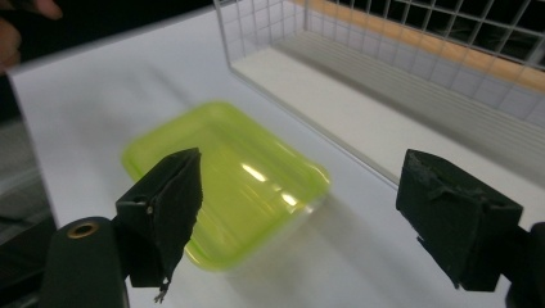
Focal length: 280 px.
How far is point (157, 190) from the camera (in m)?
0.07
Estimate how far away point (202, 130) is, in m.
0.29
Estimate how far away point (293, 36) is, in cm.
44.5
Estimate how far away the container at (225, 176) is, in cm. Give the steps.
True size ≈ 13.7 cm
Edge pixels: (183, 114), (271, 232)
Size in pixels = √((271 - 183)² + (232 - 114)²) = 147 px
Distance = focal length · true size / size in pixels = 280 · 13.7 / 147 = 26.1 cm
